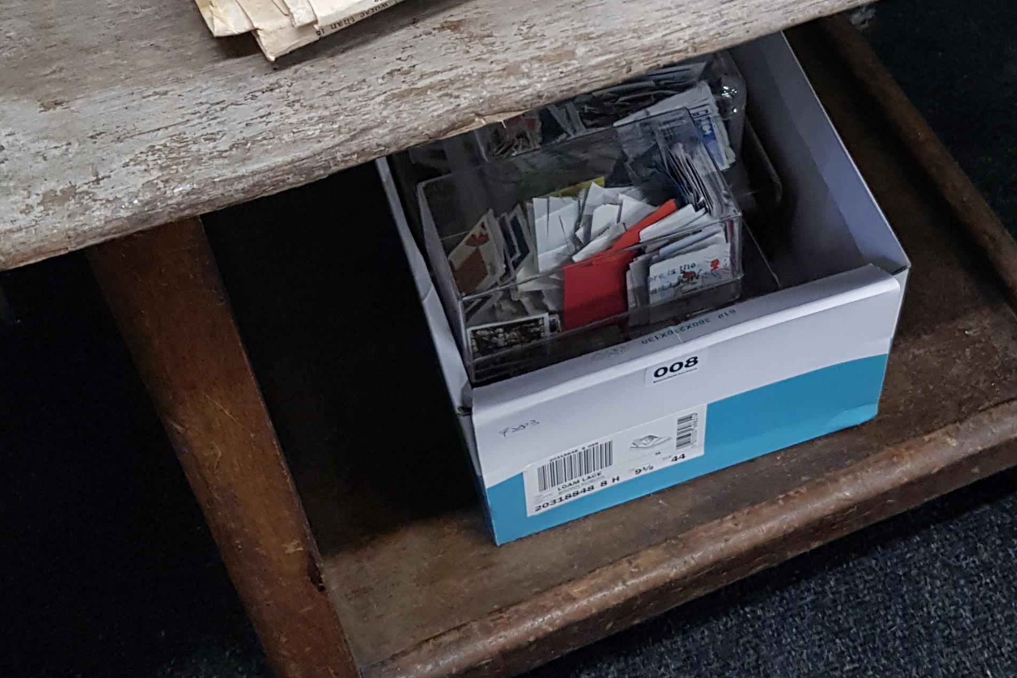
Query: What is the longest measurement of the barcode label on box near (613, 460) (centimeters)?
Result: ~9.1 cm
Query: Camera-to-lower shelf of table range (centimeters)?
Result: ~94.6 cm
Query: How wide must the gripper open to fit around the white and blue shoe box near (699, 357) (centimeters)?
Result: ~23.1 cm
